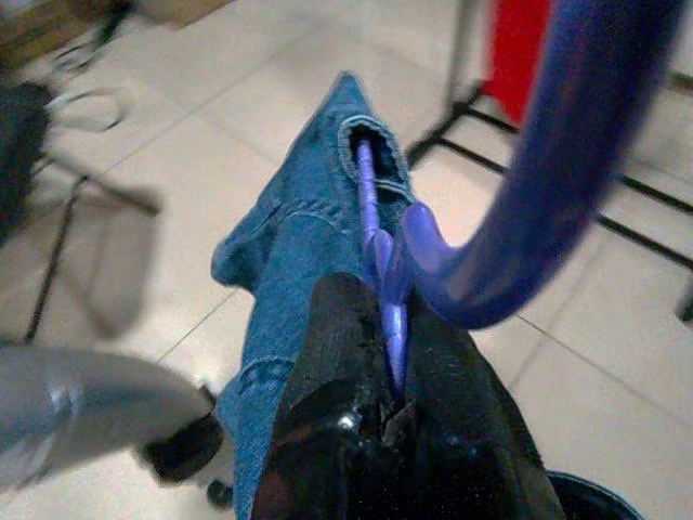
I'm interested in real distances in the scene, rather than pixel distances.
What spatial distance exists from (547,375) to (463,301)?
2.682ft

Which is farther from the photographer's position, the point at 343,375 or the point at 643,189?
the point at 643,189

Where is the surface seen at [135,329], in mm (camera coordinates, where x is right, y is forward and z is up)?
(-425, 873, -154)

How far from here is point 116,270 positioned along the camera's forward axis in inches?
37.24

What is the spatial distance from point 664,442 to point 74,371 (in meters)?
0.85

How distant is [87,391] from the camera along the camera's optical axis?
0.34 meters

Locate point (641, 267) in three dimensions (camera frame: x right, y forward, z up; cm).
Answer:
(58.9, 86.3, -2.8)

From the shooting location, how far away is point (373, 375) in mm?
62

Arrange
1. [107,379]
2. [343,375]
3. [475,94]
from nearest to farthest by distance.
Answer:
[343,375] < [107,379] < [475,94]

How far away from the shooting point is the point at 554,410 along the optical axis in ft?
2.44

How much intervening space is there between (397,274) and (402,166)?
0.279ft

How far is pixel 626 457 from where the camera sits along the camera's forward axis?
70.0 centimetres

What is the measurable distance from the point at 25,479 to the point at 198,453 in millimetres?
169

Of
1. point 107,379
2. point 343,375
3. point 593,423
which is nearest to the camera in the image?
point 343,375

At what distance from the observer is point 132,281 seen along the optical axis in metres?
0.93

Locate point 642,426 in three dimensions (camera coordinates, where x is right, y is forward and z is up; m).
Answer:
(0.494, 0.722, -0.289)

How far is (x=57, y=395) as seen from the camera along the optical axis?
1.052ft

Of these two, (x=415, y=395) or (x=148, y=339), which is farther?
(x=148, y=339)

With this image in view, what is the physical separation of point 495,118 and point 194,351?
2.854 ft

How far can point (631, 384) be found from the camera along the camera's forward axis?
2.479 ft

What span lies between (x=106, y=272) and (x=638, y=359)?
107.2 centimetres

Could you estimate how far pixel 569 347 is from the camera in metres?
0.80
